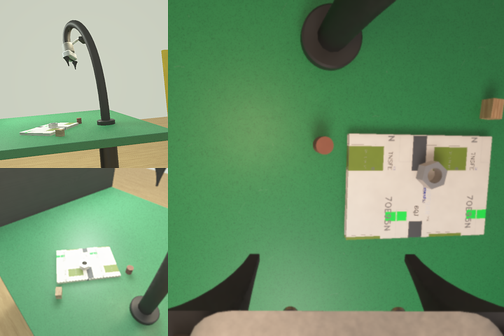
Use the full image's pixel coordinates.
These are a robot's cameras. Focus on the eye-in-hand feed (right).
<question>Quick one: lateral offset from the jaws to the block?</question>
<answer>To line the gripper up with the block, it needs to move 275 millimetres right.</answer>
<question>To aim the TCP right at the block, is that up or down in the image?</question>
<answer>Judging by the wrist camera, the tool tip reaches alignment with the block by moving up.</answer>
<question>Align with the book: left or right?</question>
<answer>The lateral correction needed for the book is to the right.</answer>
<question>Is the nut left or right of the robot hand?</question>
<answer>Relative to my fingers, the nut is on my right.</answer>
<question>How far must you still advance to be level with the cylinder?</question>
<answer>Moving straight along its axis, the tool tip reaches the level of the cylinder after 292 millimetres.</answer>
